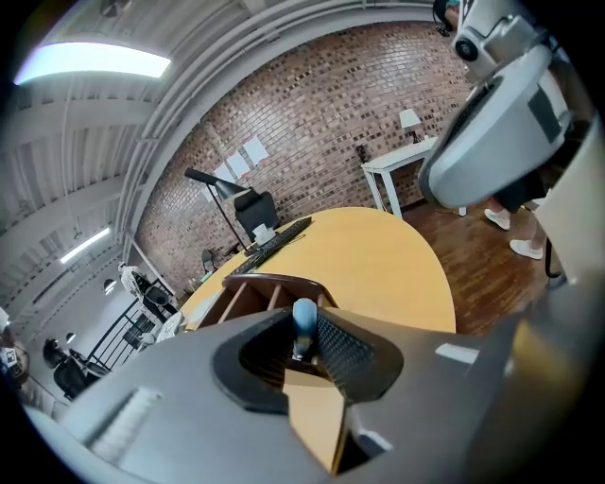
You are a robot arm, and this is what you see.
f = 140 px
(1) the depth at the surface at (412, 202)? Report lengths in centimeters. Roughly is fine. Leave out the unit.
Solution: 156
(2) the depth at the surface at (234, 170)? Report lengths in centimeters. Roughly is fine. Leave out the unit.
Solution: 166
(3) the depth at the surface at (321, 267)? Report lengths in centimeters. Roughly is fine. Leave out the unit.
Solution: 32
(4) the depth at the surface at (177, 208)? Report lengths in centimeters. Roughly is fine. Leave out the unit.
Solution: 205
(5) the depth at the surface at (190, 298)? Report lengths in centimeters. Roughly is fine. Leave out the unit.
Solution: 61
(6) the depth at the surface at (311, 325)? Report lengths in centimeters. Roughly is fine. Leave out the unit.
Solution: 10
